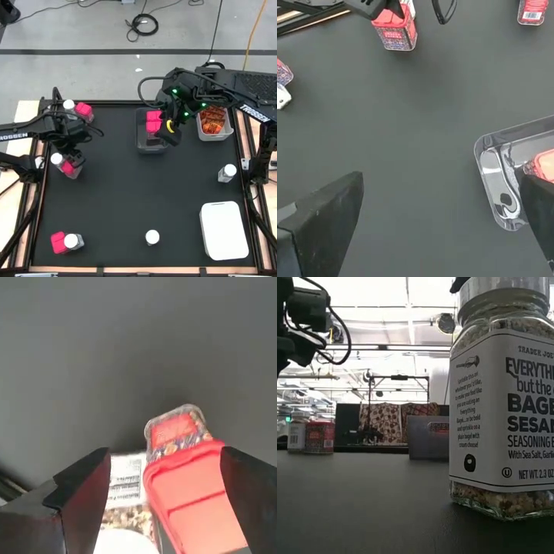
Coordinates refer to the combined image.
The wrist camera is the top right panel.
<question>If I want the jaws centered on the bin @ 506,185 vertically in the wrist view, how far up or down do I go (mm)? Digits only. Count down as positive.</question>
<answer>+165</answer>
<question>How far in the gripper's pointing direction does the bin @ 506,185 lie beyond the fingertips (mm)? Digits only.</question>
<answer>272</answer>
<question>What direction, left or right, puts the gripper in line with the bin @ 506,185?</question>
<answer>right</answer>
